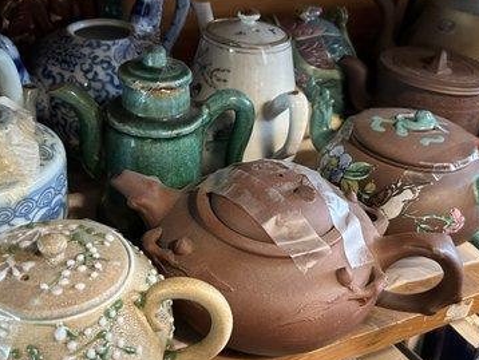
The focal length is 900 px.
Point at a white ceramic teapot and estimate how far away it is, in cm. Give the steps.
Position in the image: (252, 76)
Opposite edges: (206, 2), (277, 158)
Apparent span = √((277 − 206)² + (158 − 2)²) = 171 px
Real span ≈ 12.1 cm
Distance = focal length × real span / apparent span = 900 × 12.1 / 171 = 63.7 cm
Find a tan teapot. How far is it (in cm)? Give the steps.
Position in the image: (284, 253)
Opposite edges: (113, 184), (458, 299)
Apparent span = √((458 − 113)² + (299 − 184)²) = 364 px
Real span ≈ 20.8 cm
Distance = focal length × real span / apparent span = 900 × 20.8 / 364 = 51.4 cm
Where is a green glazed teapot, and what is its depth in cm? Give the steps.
Position in the image: (154, 123)
Opposite edges: (79, 123), (253, 121)
Apparent span = √((253 − 79)² + (123 − 121)²) = 174 px
Real span ≈ 11.2 cm
Distance = focal length × real span / apparent span = 900 × 11.2 / 174 = 57.9 cm
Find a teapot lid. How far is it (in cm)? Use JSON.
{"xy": [52, 268], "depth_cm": 45.7}
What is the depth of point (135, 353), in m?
0.460
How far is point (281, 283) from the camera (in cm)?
50.2
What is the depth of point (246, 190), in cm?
52.3
